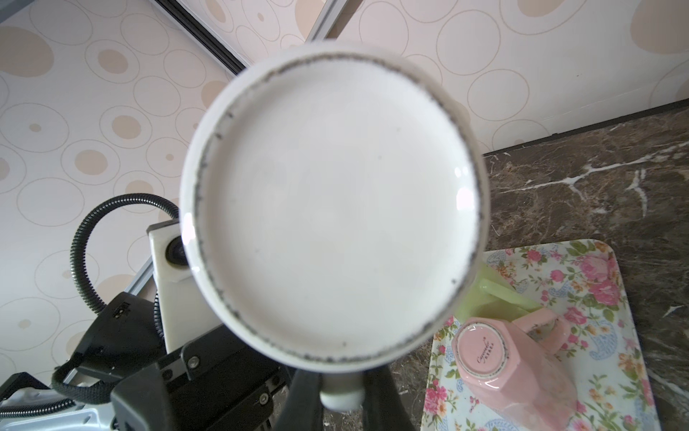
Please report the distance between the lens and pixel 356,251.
roughly 6.1cm
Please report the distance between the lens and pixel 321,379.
roughly 7.1cm
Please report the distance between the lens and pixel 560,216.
roughly 35.2cm
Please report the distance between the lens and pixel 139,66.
roughly 63.3cm
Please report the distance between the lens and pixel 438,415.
roughly 32.6cm
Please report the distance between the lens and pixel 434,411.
roughly 33.0cm
